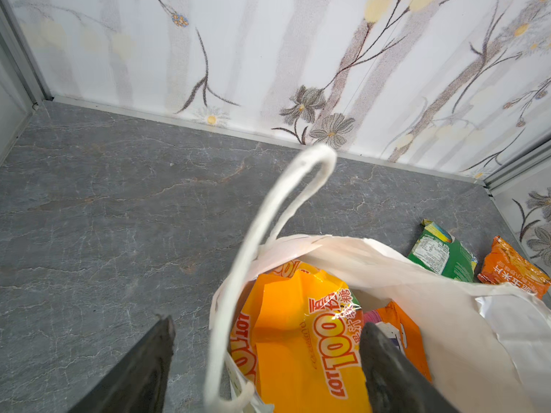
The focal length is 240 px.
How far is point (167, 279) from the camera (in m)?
0.345
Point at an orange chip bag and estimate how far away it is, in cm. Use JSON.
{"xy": [507, 268], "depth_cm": 54.1}
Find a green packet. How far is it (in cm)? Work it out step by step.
Location: (439, 251)
Endpoints: (417, 240), (476, 264)
Size in pixels = √((476 - 417)² + (264 - 240)²) = 64 px
Physical size ≈ 14.0 cm
Distance = focal length · physical size / size in pixels = 240 · 14.0 / 64 = 52.5 cm
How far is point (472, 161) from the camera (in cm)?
72.1
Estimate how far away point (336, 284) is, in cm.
21.4
